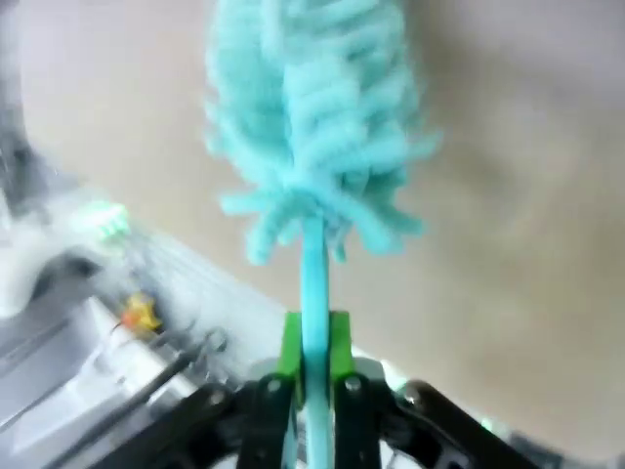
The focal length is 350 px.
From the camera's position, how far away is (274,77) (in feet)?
0.323

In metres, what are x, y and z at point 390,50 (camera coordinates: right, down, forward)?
(0.023, -0.057, 0.092)

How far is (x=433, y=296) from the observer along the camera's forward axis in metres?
0.268

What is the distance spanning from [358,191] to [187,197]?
1.017 ft

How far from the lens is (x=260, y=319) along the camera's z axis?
63.6cm

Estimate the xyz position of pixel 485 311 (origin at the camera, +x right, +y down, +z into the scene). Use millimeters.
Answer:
(135, 53, 248)

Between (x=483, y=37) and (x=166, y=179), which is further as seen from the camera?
(x=166, y=179)

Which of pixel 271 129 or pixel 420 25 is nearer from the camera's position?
pixel 271 129

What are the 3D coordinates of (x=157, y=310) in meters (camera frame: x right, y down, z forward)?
(-0.408, 0.179, 0.862)

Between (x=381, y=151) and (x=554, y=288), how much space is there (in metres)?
0.201

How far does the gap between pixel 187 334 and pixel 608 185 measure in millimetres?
882

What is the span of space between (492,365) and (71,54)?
0.662m

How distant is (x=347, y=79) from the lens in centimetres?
8.9

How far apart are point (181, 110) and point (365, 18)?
0.281 metres

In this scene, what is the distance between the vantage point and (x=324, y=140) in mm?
94

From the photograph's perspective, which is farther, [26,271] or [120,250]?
[120,250]

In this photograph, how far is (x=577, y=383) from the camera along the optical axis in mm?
224

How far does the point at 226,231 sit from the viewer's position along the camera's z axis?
1.192 ft

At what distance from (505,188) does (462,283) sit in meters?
0.082

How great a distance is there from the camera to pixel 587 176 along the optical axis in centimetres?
16.7

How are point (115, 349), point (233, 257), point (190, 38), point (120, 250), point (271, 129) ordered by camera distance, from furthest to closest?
point (115, 349) > point (120, 250) > point (233, 257) > point (190, 38) > point (271, 129)

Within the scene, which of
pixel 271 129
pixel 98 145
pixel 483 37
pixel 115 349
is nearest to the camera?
pixel 271 129

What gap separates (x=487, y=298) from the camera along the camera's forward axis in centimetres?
24.3
